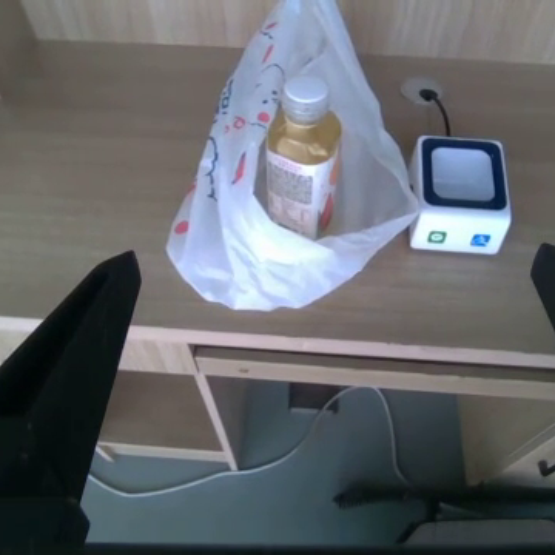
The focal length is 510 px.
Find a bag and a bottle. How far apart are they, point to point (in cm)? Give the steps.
Bag: pixel (253, 267), depth ≈ 44.4 cm
Bottle: pixel (306, 130), depth ≈ 42.9 cm
Offset across the image ≈ 12.3 cm
Depth offset = 44.4 − 42.9 = 1.5 cm
Straight-line distance = √(offset across the image² + depth offset²) = √(12.3² + 1.5²) = 12.4 cm
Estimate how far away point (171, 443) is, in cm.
103.4
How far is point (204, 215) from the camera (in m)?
0.50
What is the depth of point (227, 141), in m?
0.48
